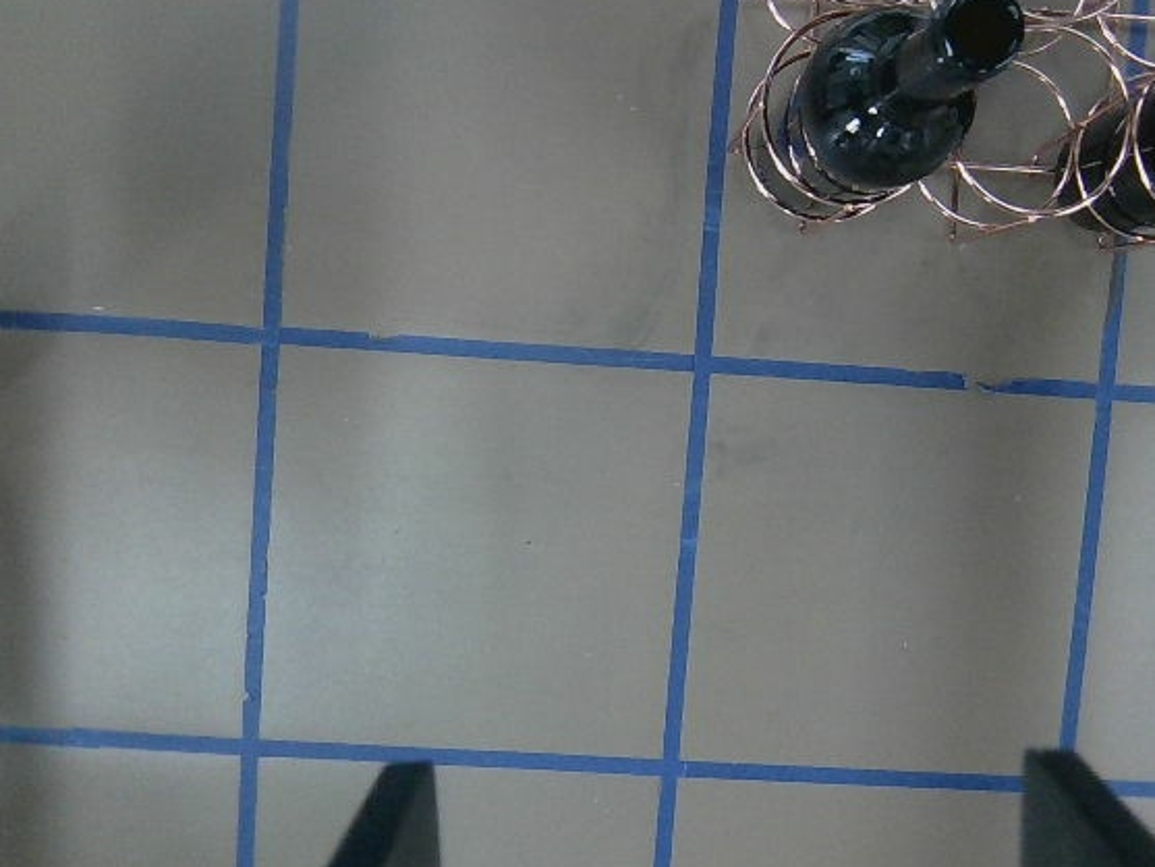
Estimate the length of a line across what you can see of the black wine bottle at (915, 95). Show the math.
Actual size ≈ 6.7 cm
Edge pixels: (824, 38), (967, 127)
Size in the image = √((967 − 824)² + (127 − 38)²) = 168 px
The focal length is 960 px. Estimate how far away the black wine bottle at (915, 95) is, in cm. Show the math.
Depth = focal length × actual size / size in the image = 960 × 6.7 / 168 = 38.3 cm
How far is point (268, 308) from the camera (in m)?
0.537
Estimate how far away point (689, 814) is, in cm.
56.8
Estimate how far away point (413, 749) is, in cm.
55.8
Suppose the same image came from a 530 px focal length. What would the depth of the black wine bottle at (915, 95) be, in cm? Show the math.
Depth = focal length × actual size / size in the image = 530 × 6.7 / 168 = 21.1 cm
